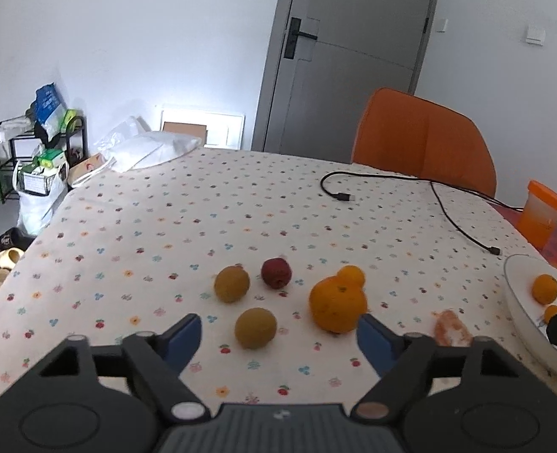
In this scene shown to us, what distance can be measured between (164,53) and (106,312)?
1.631m

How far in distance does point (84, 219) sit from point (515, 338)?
45.4cm

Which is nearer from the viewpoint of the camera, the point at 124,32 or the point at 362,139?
the point at 362,139

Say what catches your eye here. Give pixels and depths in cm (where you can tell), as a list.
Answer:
- big orange (338,300): 20.6 cm
- dark red fruit (276,273): 24.0 cm
- small orange (351,276)
- table (327,224): 35.4 cm
- kiwi (255,328): 18.8 cm

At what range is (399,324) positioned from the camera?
0.772 ft

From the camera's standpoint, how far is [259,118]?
1.654 metres

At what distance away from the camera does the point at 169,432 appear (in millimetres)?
49

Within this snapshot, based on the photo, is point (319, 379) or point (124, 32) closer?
point (319, 379)

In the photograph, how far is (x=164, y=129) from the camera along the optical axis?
157.7 cm

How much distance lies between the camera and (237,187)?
39.5 cm

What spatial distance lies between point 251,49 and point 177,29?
41.2 centimetres

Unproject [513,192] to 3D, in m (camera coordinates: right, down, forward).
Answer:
(0.893, -0.144, 0.946)

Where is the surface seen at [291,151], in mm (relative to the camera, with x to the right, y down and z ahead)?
(72, -430, 1779)

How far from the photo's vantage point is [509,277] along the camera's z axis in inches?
10.78

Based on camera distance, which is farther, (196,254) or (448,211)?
(448,211)

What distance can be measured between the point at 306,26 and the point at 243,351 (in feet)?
5.486

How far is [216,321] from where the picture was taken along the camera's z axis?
0.209 meters

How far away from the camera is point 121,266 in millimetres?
236
